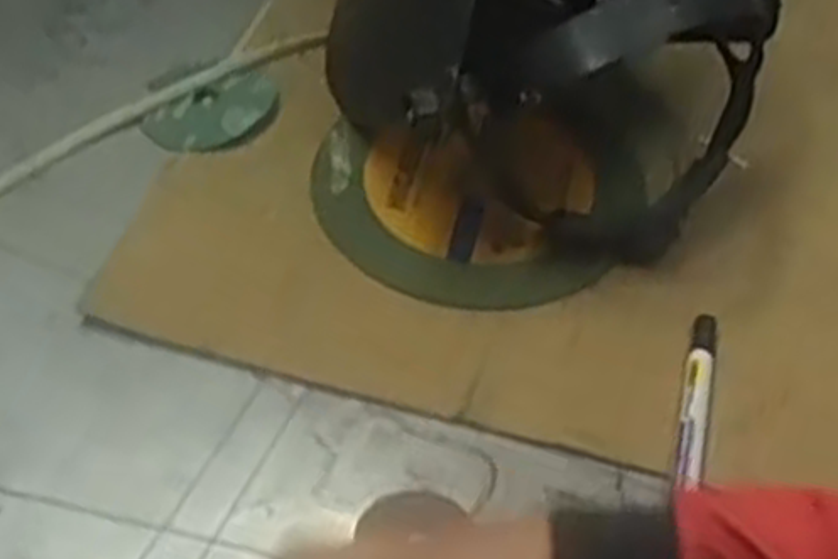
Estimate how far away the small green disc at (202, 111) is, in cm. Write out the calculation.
Edges: (145, 119), (274, 119)
Real size: about 8.6 cm
Apparent size = 274 - 145 = 129 px
Focal length: about 1250 px
Depth = focal length * real size / apparent size = 1250 * 8.6 / 129 = 83.3 cm
